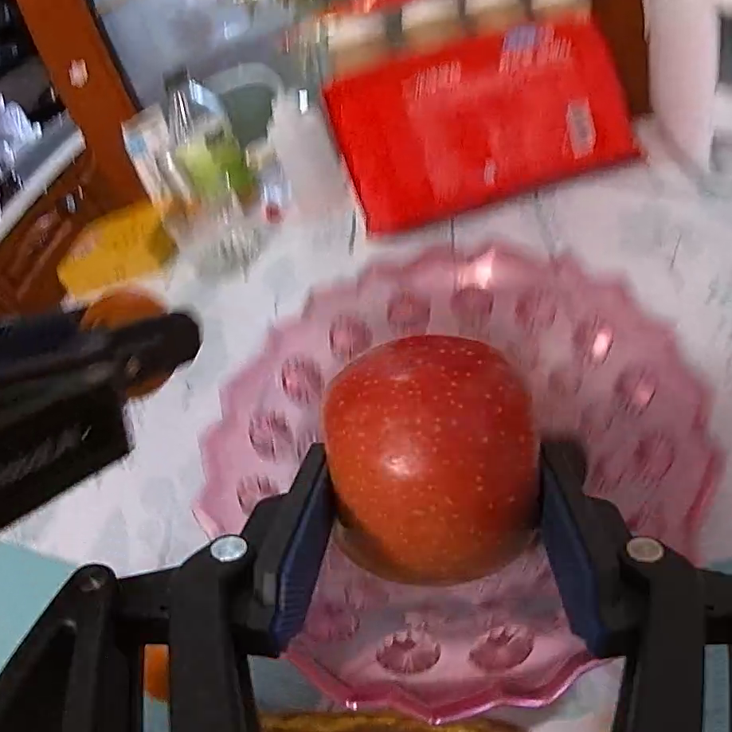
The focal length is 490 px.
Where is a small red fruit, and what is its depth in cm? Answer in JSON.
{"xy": [426, 424], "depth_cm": 9.7}
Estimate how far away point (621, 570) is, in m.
0.07
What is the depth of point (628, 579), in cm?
7.0
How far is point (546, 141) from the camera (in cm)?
42.0
